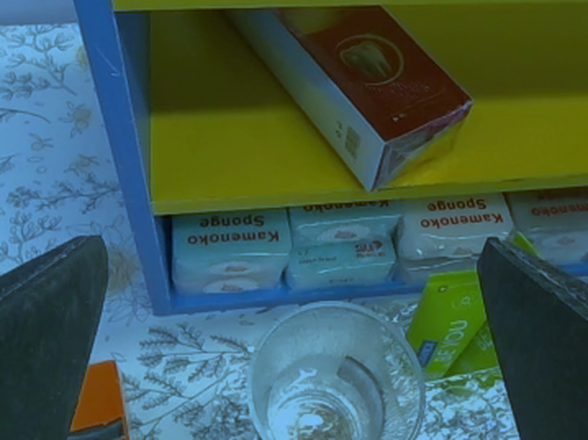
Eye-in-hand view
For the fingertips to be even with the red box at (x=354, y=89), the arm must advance 14.1 cm.
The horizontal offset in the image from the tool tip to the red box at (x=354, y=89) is 2.6 cm to the right.
